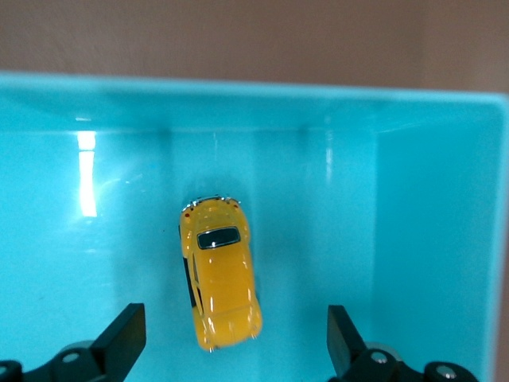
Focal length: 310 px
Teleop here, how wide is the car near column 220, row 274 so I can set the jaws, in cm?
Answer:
About 3.5 cm.
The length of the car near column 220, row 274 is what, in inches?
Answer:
I'd say 3.2 in.
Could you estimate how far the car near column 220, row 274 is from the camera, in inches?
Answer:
6.4 in or so.
